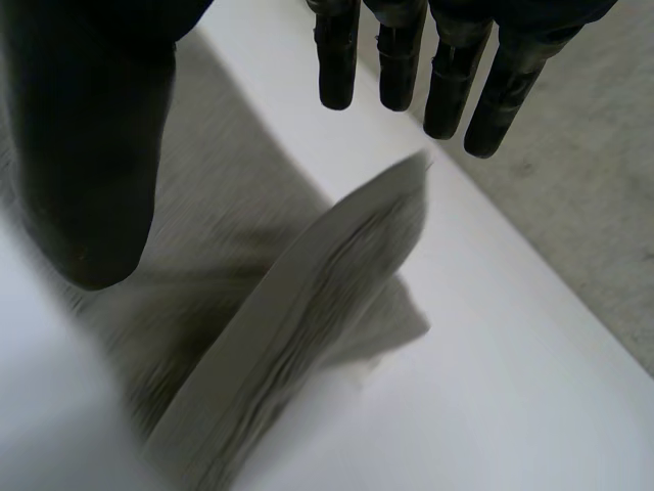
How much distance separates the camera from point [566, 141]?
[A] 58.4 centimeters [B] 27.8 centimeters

A

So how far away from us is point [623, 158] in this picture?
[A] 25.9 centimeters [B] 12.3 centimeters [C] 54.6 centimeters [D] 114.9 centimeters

C

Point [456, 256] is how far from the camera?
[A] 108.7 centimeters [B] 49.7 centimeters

B

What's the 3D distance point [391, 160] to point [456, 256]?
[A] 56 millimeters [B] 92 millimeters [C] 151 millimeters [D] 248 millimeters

C

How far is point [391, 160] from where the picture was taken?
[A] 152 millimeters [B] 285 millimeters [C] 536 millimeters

C

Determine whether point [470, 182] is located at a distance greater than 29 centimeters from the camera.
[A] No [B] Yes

B

